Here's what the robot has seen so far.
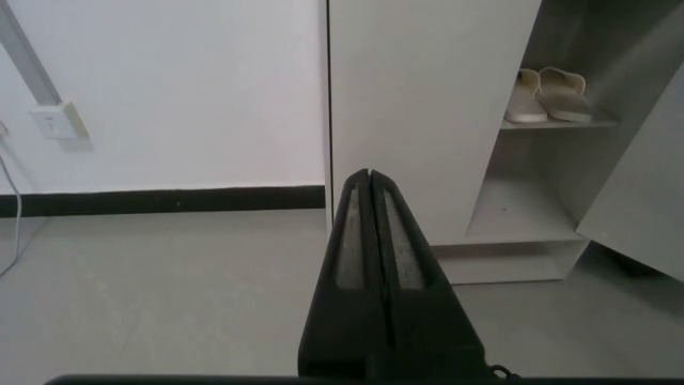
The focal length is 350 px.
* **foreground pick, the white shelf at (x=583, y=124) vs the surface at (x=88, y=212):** white shelf at (x=583, y=124)
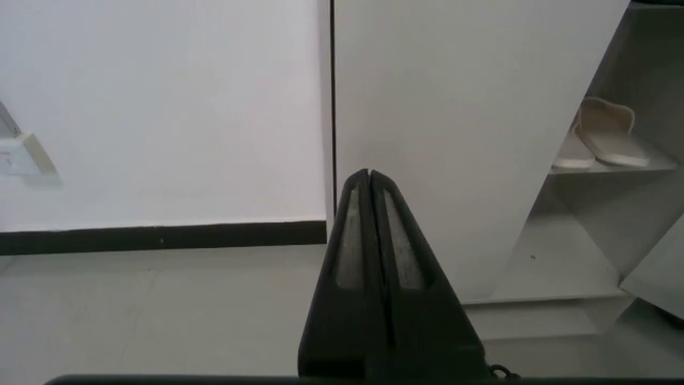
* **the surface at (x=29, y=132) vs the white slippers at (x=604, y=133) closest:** white slippers at (x=604, y=133)
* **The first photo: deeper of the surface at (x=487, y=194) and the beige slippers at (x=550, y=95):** surface at (x=487, y=194)
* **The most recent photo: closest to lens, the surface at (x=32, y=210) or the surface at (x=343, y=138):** surface at (x=343, y=138)
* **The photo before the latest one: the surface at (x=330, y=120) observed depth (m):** 0.438
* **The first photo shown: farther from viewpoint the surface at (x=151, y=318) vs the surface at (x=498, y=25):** surface at (x=151, y=318)
